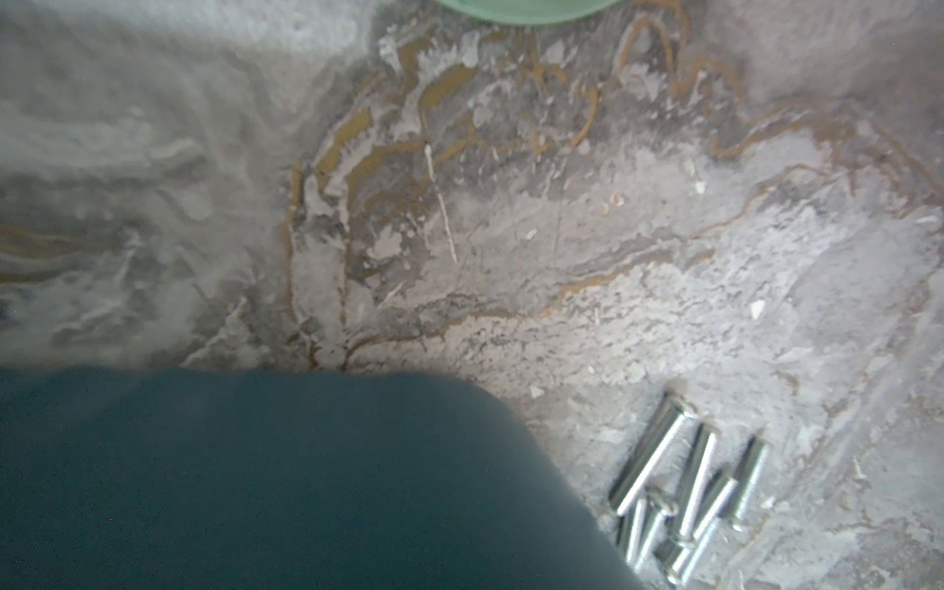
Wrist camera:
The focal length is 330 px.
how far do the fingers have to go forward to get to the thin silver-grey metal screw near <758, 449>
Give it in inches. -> 0.9
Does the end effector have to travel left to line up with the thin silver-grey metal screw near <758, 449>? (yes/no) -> No.
